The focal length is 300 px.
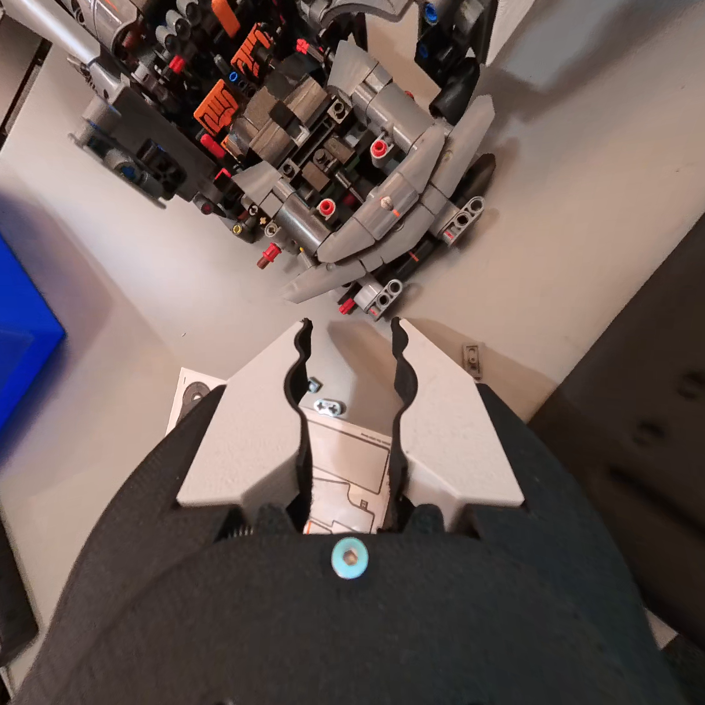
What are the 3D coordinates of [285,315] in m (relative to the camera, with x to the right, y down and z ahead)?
(-0.039, -0.022, 0.175)

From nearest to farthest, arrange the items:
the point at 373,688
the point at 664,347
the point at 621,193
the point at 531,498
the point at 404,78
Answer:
the point at 373,688 → the point at 531,498 → the point at 664,347 → the point at 621,193 → the point at 404,78

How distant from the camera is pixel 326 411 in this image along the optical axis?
160mm

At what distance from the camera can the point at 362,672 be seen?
3.8 centimetres

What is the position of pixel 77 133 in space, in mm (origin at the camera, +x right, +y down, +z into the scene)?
(-92, -73, 99)

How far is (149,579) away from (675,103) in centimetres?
23.4

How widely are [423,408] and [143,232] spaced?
0.244 meters

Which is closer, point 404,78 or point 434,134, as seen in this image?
point 434,134

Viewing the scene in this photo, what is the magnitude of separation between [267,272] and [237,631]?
17.0 cm

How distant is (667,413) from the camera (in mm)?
102

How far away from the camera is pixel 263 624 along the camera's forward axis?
0.042 m

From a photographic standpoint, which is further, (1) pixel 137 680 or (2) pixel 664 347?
(2) pixel 664 347

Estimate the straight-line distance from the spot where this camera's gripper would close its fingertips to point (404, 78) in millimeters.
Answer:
140

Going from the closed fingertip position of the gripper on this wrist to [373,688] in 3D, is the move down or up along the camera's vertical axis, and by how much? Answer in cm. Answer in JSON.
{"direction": "down", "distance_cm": 5.8}

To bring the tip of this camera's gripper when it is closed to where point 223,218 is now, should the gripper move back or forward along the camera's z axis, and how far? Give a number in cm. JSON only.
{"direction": "forward", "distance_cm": 2.1}

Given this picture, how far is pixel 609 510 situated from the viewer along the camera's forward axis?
10.5 centimetres

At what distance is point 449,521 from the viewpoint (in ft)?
0.212

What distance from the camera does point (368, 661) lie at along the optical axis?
3.9cm

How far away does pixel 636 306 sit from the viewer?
0.116 meters

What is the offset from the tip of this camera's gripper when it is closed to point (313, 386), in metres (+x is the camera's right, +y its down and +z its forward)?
(-0.022, 0.035, 0.014)

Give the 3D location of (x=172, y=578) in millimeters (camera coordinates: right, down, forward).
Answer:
(-28, 36, 47)

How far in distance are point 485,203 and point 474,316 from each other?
5.6 centimetres

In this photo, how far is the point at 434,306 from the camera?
149 millimetres

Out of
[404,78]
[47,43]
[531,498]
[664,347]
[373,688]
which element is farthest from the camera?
[47,43]

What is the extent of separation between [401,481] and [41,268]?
34.7 cm

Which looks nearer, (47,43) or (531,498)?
(531,498)

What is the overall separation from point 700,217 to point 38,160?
1.524 ft
